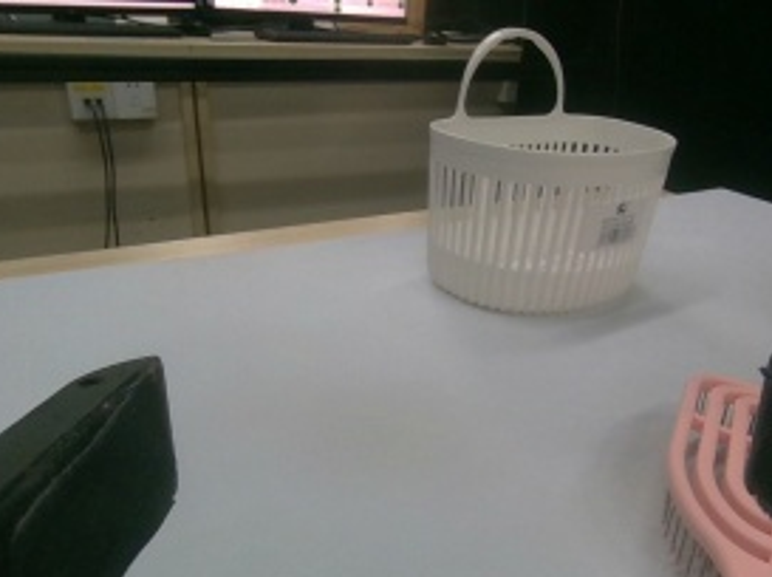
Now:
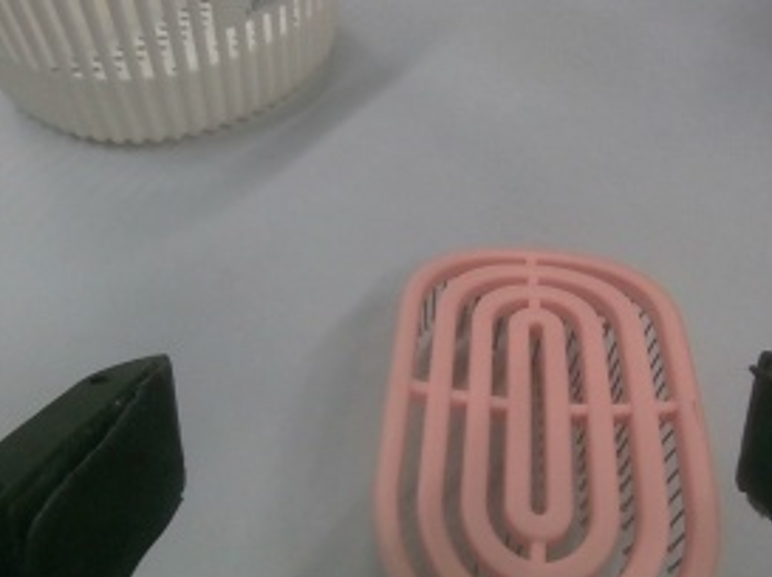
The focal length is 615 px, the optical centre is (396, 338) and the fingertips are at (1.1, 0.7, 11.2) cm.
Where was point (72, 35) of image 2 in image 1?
[485, 241]
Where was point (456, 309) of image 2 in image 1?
[722, 400]
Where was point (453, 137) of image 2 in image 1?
[717, 347]
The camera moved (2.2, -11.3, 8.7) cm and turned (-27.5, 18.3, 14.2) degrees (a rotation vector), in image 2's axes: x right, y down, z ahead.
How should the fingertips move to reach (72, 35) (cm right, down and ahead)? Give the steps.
Same point in image 1: (485, 241)
Lens distortion: small
Without the rotation = (485, 241) rotated by (27.5, -18.3, -14.2) degrees = (205, -118)
Parallax in y = -118 - 35 = -153 px
Pixels from centre = -118 - 338 = -456 px
Depth = (focal length · move down - pixels from centre · move ahead) / parallax = (615 · (-11.3) - (-456) · 8.7) / (-153) = (-6949.5 - (-3967.2)) / (-153) = -2982.3 / (-153) = 19.5 cm
Right of the camera ≈ -10.4 cm
Down from the camera ≈ -9.7 cm
From the fingertips = (right, down, depth) - fingertips = (-10.4, -9.7, 19.5) - (1.1, 0.7, 11.2) = (-11.5, -10.4, 8.3) cm
Is that point where the fingertips would close? no
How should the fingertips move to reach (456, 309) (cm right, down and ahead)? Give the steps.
Same point in image 1: (722, 400)
Lens distortion: small
Without the rotation = (722, 400) rotated by (27.5, -18.3, -14.2) degrees = (485, 44)
Parallax in y = 44 - 309 = -265 px
Pixels from centre = 44 - 338 = -294 px
Depth = (focal length · move down - pixels from centre · move ahead) / parallax = (615 · (-11.3) - (-294) · 8.7) / (-265) = (-6949.5 - (-2557.8)) / (-265) = -4391.7 / (-265) = 16.6 cm
Right of the camera = (x - centre x) · depth / focal length = (456 - 396) · 16.6 / 615 = 1.6 cm
Down from the camera = (y - centre y) · depth / focal length = (309 - 338) · 16.6 / 615 = -0.8 cm
From the fingertips = (right, down, depth) - fingertips = (1.6, -0.8, 16.6) - (1.1, 0.7, 11.2) = (0.5, -1.5, 5.4) cm
Is that point where the fingertips would close? no
